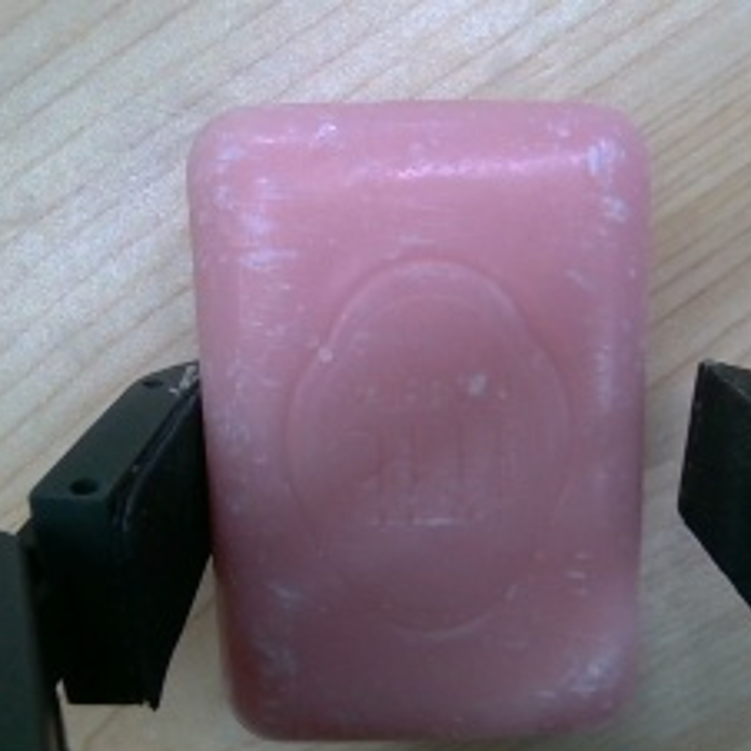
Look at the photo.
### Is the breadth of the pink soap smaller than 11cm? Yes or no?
Yes.

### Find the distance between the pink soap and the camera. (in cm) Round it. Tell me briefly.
The depth is 7cm.

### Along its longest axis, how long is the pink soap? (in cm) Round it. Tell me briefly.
7cm, roughly.

